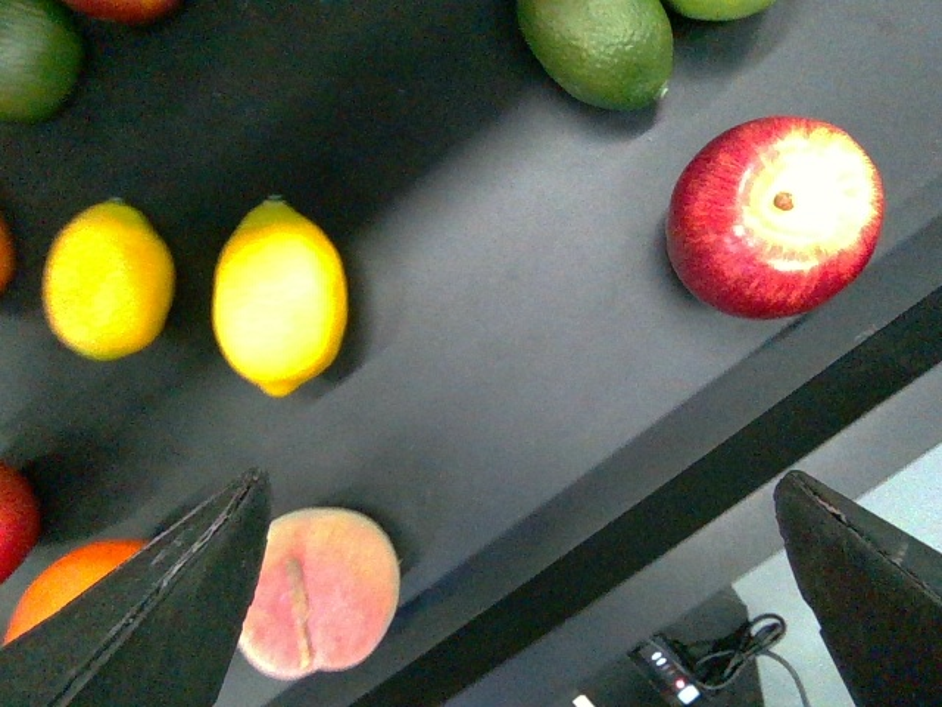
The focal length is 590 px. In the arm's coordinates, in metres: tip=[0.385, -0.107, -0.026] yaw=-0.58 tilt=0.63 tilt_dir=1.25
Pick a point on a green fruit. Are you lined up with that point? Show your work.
Green fruit: pixel (596, 49)
Where the gripper would land if it went straight down: (557, 437)
Offset right in the image ≈ 0.019 m
Offset up in the image ≈ 0.179 m
Image right, in the arm's axes = (cos(yaw), sin(yaw)) = (cos(-0.58), sin(-0.58)) = (0.836, -0.548)
Image up, in the arm's axes = (-sin(yaw), cos(yaw)) = (0.548, 0.836)
Move = offset right × image right + offset up × image up = 0.019 × (0.836, -0.548) + 0.179 × (0.548, 0.836) = (0.114, 0.139) m
Goal = tip + move = (0.385, -0.107) + (0.114, 0.139) = (0.499, 0.032) m
Length of the move = √(0.114² + 0.139²) = 0.180 m
Lined up (within 0.02 m)? 0.180 ≥ 0.02, so no
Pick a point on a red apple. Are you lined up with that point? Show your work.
Red apple: pixel (776, 217)
Where the gripper would land if it went straight down: (557, 437)
Offset right in the image ≈ 0.084 m
Offset up in the image ≈ 0.087 m
Image right, in the arm's axes = (cos(yaw), sin(yaw)) = (cos(-0.58), sin(-0.58)) = (0.836, -0.548)
Image up, in the arm's axes = (-sin(yaw), cos(yaw)) = (0.548, 0.836)
Move = offset right × image right + offset up × image up = 0.084 × (0.836, -0.548) + 0.087 × (0.548, 0.836) = (0.118, 0.027) m
Goal = tip + move = (0.385, -0.107) + (0.118, 0.027) = (0.503, -0.080) m
Length of the move = √(0.118² + 0.027²) = 0.121 m
Lined up (within 0.02 m)? 0.121 ≥ 0.02, so no
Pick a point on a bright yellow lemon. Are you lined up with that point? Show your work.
Bright yellow lemon: pixel (281, 295)
Where the gripper would land if it went straight down: (557, 437)
Offset right in the image ≈ -0.127 m
Offset up in the image ≈ 0.065 m
Image right, in the arm's axes = (cos(yaw), sin(yaw)) = (cos(-0.58), sin(-0.58)) = (0.836, -0.548)
Image up, in the arm's axes = (-sin(yaw), cos(yaw)) = (0.548, 0.836)
Move = offset right × image right + offset up × image up = -0.127 × (0.836, -0.548) + 0.065 × (0.548, 0.836) = (-0.071, 0.124) m
Goal = tip + move = (0.385, -0.107) + (-0.071, 0.124) = (0.314, 0.017) m
Length of the move = √((-0.071)² + 0.124²) = 0.143 m
Lined up (within 0.02 m)? 0.143 ≥ 0.02, so no
